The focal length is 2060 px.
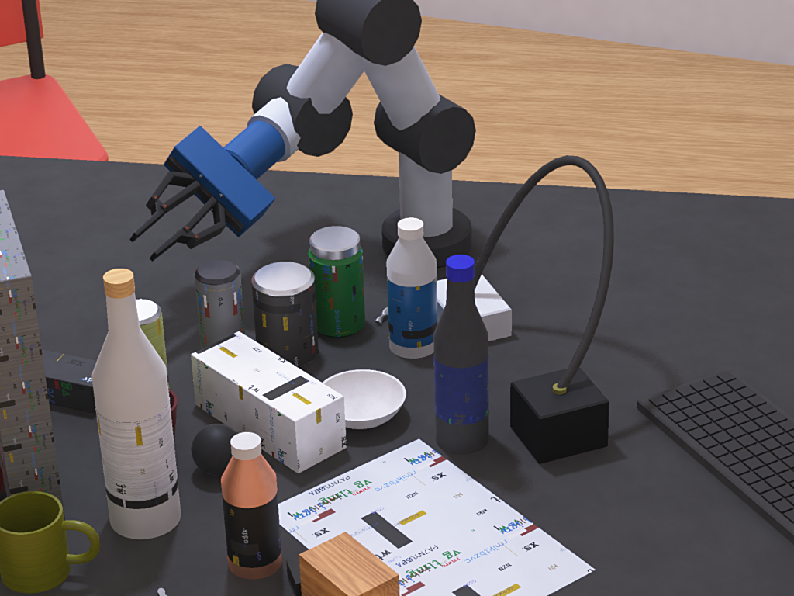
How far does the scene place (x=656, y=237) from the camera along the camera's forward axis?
2.684 m

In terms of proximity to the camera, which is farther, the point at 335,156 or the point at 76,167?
the point at 335,156

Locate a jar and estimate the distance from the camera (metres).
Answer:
(338, 281), 2.448 metres

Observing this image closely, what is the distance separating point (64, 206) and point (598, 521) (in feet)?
3.206

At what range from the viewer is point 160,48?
519.2 centimetres

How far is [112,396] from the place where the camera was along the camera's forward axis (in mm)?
2078

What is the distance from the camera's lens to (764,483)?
2197 millimetres

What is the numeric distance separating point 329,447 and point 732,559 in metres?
0.463

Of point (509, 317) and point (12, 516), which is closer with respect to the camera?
point (12, 516)

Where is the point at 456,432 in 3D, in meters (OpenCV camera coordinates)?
(0.066, 0.149, 2.271)

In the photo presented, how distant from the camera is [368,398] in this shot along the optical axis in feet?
7.792

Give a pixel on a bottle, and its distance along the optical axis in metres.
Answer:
[250, 511], 2.064 metres

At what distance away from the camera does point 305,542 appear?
2158 mm

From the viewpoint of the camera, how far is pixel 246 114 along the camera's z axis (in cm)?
486.1

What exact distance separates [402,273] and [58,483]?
0.481 meters

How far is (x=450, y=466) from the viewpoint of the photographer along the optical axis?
226.8 cm

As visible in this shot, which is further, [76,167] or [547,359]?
[76,167]

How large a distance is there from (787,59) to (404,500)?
3.054 meters

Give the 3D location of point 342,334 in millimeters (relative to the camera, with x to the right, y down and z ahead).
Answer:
(-66, 44, 2488)
